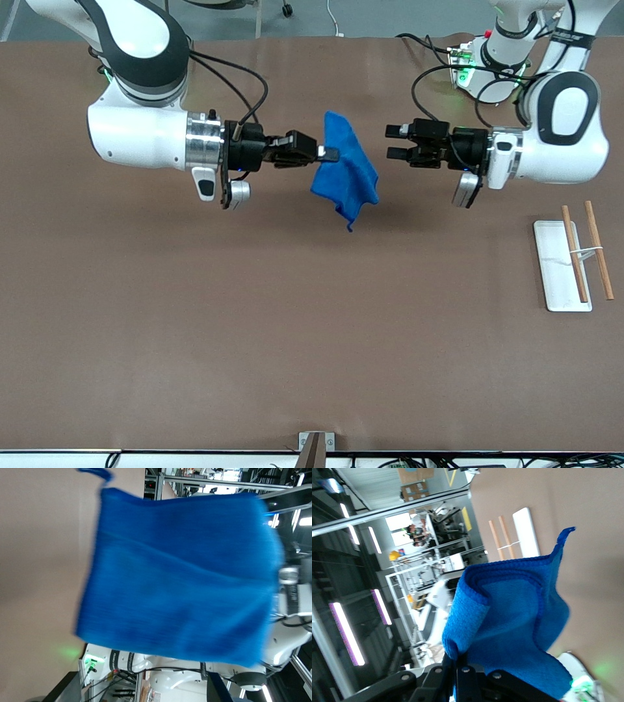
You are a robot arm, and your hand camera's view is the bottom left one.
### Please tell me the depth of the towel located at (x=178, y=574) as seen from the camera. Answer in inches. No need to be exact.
Estimated at 6 inches.

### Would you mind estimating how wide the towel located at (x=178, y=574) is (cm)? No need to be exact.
Close to 14 centimetres.

